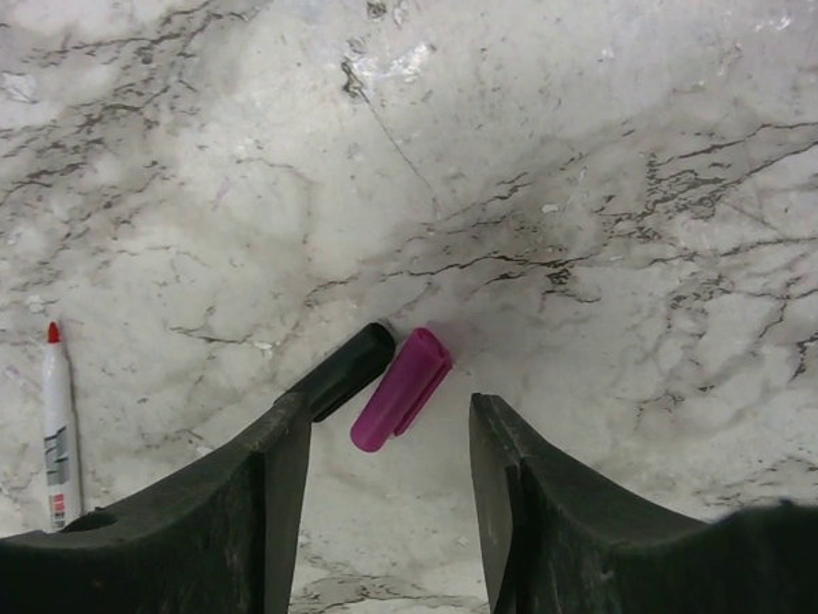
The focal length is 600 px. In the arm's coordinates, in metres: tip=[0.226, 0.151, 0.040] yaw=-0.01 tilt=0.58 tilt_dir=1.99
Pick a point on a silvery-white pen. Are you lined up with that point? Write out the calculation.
Silvery-white pen: pixel (61, 436)
Spot straight below the gripper: (410, 377)
Error right in the image ≈ -0.127 m
Error up in the image ≈ -0.035 m
Image right, in the arm's axes = (cos(yaw), sin(yaw)) = (cos(-0.01), sin(-0.01)) = (1.000, -0.010)
Image up, in the arm's axes = (-sin(yaw), cos(yaw)) = (0.010, 1.000)
Move = error right × image right + error up × image up = -0.127 × (1.000, -0.010) + (-0.035) × (0.010, 1.000) = (-0.127, -0.034) m
Goal = tip + move = (0.226, 0.151) + (-0.127, -0.034) = (0.099, 0.117) m
Length of the move = √((-0.127)² + (-0.034)²) = 0.131 m
Lined up (within 0.02 m)? 0.131 ≥ 0.02, so no
